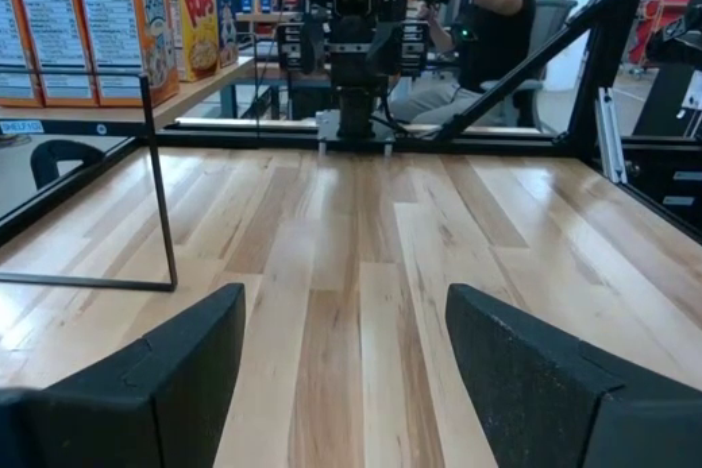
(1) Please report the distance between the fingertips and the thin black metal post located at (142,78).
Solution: About 26.4 cm from the thin black metal post located at (142,78).
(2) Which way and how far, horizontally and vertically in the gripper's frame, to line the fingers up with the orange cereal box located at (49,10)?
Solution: The alignment correction needed for the orange cereal box located at (49,10) in the end effector's frame is 20.2 cm left and 9.8 cm up.
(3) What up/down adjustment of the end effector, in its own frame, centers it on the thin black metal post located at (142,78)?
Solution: The TCP, moving up or down in the gripper frame to center on the thin black metal post located at (142,78), needs to go 5.1 cm up.
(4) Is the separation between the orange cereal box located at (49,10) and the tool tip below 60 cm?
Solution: yes
